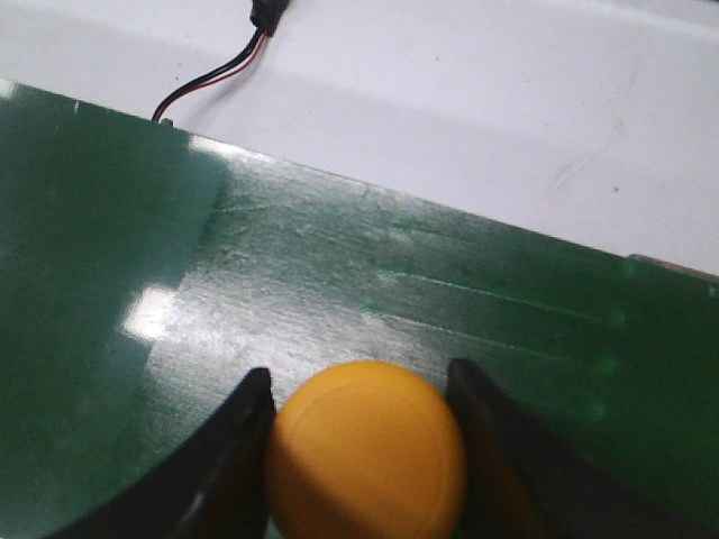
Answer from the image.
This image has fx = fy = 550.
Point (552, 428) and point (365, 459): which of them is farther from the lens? point (552, 428)
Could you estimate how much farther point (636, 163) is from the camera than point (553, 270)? 84 millimetres
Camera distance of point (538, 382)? 172 millimetres
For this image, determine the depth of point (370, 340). 179 millimetres
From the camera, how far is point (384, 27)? 297 millimetres
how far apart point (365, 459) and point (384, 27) 258 millimetres
